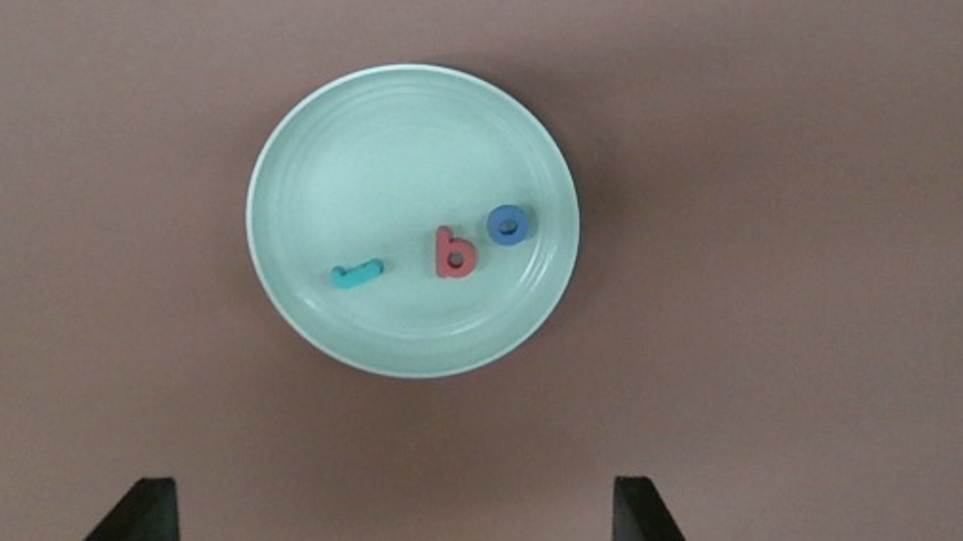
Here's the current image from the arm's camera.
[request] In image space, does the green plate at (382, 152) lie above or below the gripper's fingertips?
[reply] Above
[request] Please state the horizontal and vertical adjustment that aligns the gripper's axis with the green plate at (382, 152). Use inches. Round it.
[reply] Left by 1 in, then up by 3 in
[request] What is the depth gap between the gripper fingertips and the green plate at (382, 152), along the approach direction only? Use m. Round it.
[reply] ~0.29 m
